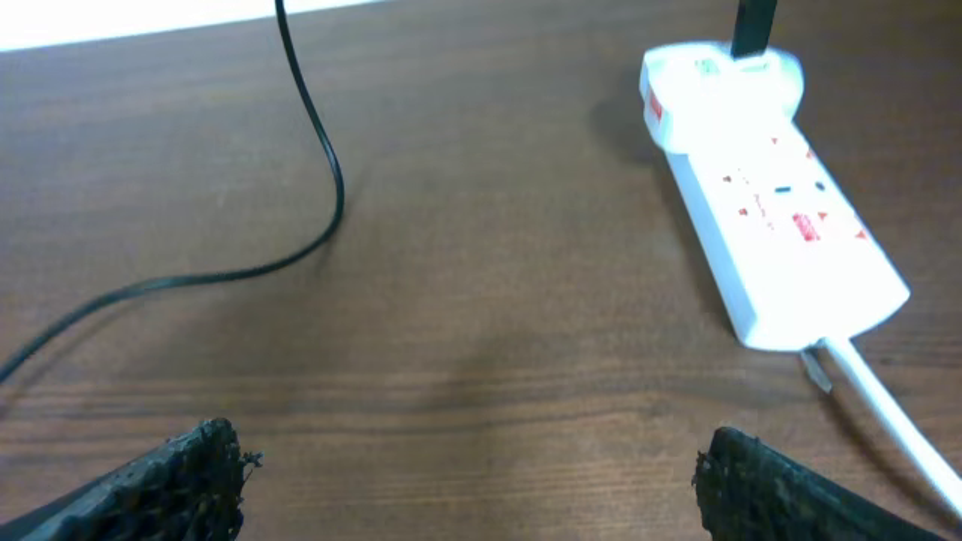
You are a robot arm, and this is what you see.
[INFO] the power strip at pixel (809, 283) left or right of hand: Right.
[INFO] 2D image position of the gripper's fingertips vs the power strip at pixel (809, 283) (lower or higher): Lower.
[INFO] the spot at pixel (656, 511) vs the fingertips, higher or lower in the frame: Lower.
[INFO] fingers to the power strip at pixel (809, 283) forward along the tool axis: 11 cm.
